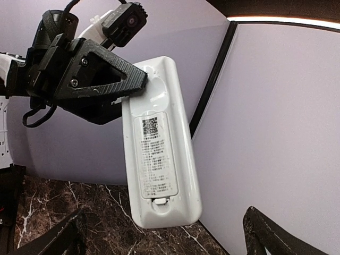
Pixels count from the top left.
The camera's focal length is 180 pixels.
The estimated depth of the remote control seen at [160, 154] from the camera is 118 millimetres.
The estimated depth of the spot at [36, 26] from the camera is 430 millimetres.
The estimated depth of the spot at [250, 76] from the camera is 708 millimetres.
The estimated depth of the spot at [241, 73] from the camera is 746 millimetres.
